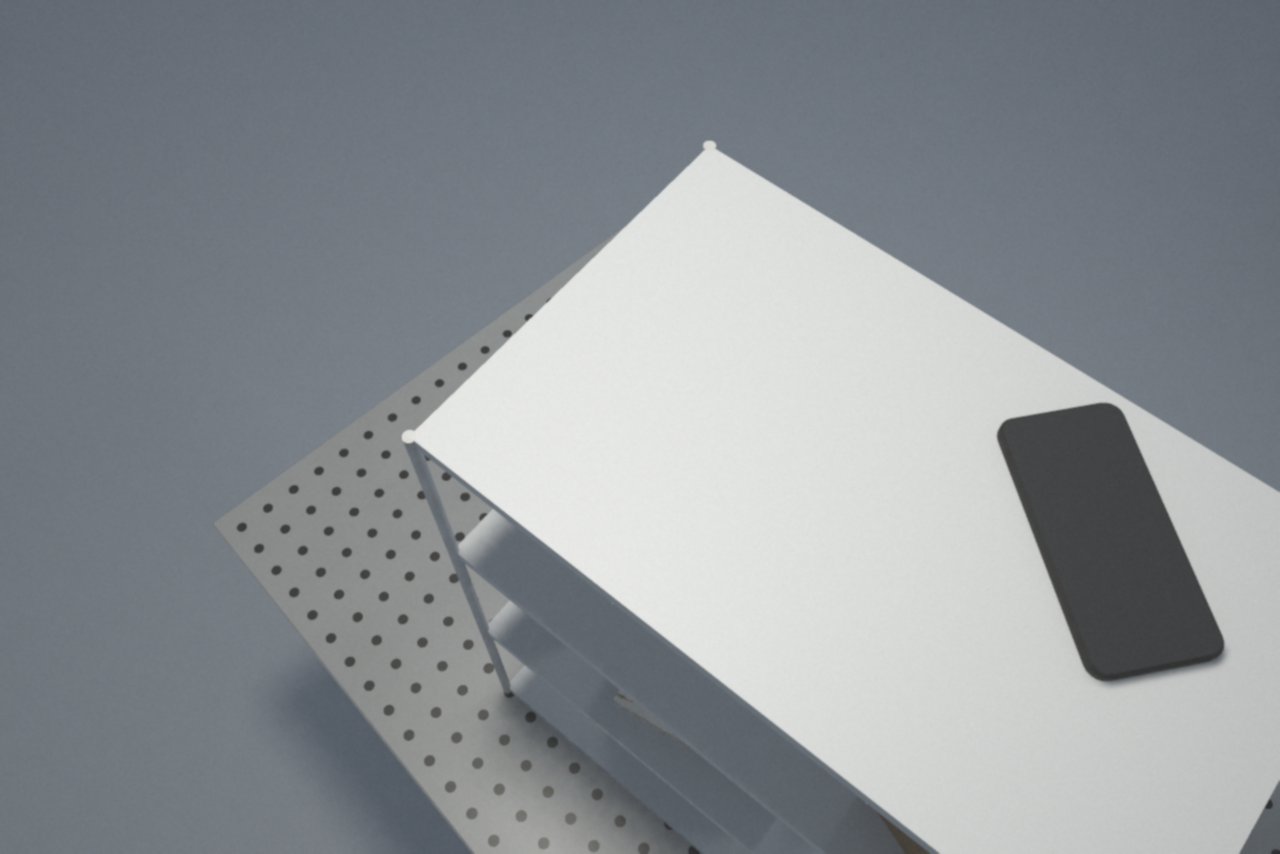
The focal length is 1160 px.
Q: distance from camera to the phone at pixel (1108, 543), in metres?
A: 0.61
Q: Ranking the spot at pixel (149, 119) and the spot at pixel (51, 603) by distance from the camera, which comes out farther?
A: spot at pixel (149, 119)
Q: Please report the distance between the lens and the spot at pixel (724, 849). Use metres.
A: 1.02
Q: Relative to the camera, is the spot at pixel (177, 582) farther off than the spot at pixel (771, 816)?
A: Yes
